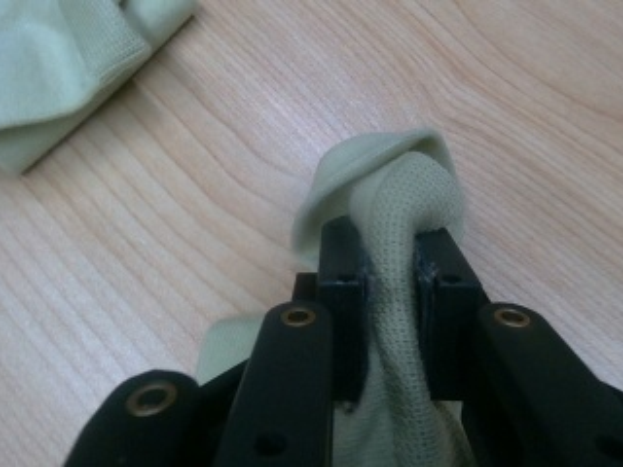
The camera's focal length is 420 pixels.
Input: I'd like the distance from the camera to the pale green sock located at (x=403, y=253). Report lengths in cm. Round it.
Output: Approximately 9 cm.
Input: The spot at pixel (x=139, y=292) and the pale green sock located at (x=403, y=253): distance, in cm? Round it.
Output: Somewhere around 7 cm.
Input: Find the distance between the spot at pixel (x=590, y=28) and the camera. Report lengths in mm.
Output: About 139 mm.
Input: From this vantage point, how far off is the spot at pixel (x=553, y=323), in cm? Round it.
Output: 11 cm.
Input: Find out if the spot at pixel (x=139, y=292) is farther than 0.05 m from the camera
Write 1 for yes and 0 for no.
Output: 1
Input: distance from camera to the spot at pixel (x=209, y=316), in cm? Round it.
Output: The spot at pixel (x=209, y=316) sits about 11 cm away.
